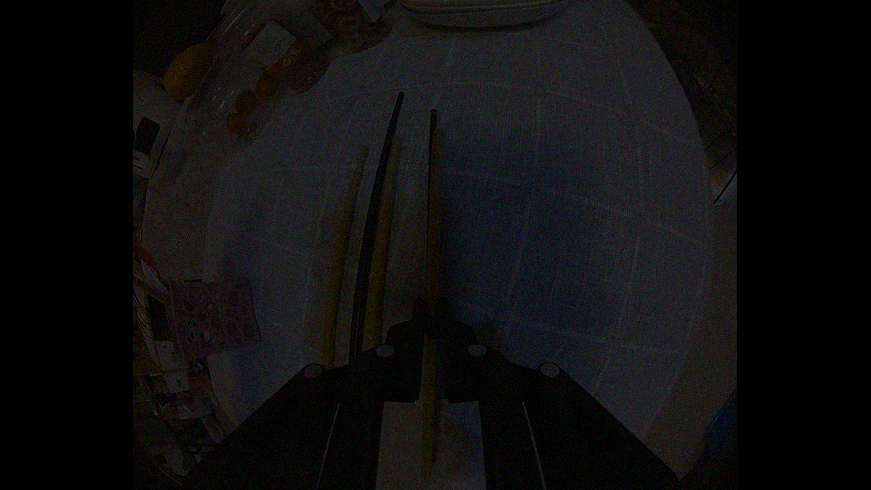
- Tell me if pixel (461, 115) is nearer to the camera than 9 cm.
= Nope
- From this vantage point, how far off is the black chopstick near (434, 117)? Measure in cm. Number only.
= 13.5
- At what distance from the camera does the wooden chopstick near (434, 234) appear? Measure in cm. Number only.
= 12.5
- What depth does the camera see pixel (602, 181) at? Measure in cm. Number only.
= 10.0
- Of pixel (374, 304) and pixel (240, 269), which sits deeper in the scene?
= pixel (240, 269)
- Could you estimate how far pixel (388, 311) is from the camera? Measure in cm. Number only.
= 13.5
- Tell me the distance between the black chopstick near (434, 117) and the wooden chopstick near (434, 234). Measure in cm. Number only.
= 7.9
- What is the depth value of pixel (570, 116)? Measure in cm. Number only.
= 10.6
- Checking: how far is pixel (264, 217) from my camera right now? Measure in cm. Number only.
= 18.8
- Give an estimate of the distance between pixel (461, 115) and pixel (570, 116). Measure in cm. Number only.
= 7.0
